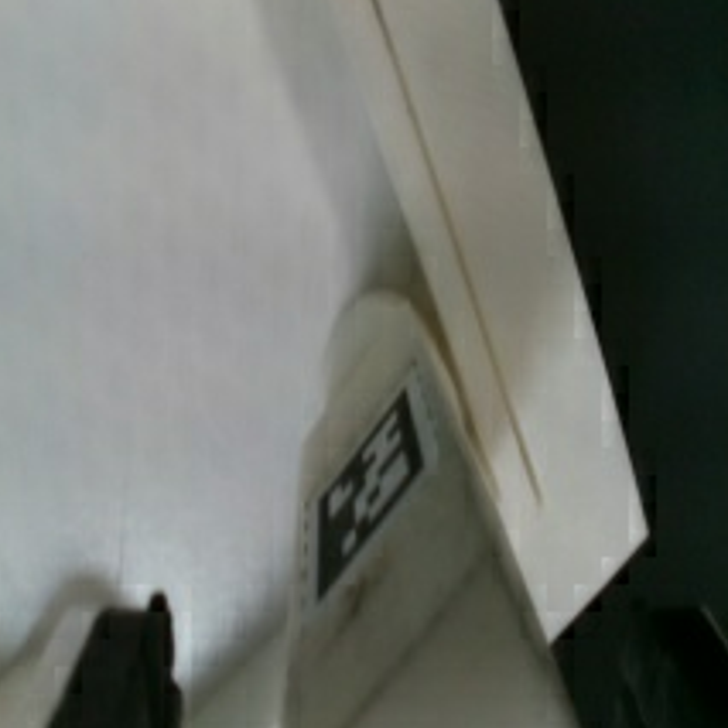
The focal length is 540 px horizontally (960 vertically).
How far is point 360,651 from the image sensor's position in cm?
7.0

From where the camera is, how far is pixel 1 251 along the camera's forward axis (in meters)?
0.136

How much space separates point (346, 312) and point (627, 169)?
7.8 centimetres

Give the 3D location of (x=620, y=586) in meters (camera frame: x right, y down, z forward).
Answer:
(0.078, 0.038, 0.166)

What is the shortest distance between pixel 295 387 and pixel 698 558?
126mm

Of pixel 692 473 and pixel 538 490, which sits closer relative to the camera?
pixel 538 490

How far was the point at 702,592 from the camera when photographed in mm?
168

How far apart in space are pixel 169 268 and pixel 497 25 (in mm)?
86

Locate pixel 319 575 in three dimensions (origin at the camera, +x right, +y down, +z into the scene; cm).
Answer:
(-0.7, 1.9, 8.7)

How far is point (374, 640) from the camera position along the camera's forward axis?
69 millimetres

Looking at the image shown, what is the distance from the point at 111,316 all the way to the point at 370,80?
3.05 inches

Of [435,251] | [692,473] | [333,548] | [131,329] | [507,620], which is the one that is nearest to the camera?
[507,620]

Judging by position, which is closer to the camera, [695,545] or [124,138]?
[124,138]

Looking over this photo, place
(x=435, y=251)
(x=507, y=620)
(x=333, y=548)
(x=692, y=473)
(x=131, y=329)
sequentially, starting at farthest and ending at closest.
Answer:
(x=692, y=473)
(x=131, y=329)
(x=435, y=251)
(x=333, y=548)
(x=507, y=620)

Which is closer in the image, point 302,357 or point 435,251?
point 435,251

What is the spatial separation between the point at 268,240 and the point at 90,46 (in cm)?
4.9

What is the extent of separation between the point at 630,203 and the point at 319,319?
86 mm

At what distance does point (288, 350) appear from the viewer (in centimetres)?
14.5

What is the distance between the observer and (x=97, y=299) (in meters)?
0.139

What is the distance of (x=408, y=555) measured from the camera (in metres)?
0.074

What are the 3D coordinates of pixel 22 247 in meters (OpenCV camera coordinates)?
(-0.086, -0.016, 0.136)

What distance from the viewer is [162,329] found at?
5.58 inches

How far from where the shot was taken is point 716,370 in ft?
0.512
